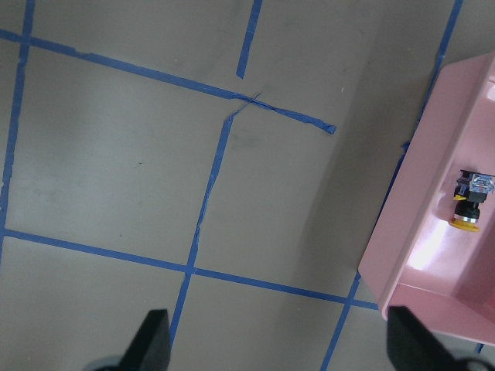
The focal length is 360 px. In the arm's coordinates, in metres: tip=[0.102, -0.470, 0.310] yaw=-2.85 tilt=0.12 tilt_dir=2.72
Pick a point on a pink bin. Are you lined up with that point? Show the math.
Pink bin: at (431, 267)
Where the gripper would land: (236, 185)
Error right in the picture ~ 0.278 m
Error up in the picture ~ -0.132 m
Picture right, in the arm's axes = (cos(yaw), sin(yaw)) = (cos(-2.85), sin(-2.85)) = (-0.958, -0.287)
Picture up, in the arm's axes = (-sin(yaw), cos(yaw)) = (0.287, -0.958)
Move = error right * picture right + error up * picture up = 0.278 * (-0.958, -0.287) + (-0.132) * (0.287, -0.958) = (-0.304, 0.047) m
Target = tip + move = (0.102, -0.470) + (-0.304, 0.047) = (-0.202, -0.423) m
Length of the move = sqrt((-0.304)**2 + 0.047**2) = 0.308 m
Lined up (within 0.02 m)? 0.308 >= 0.02, so no
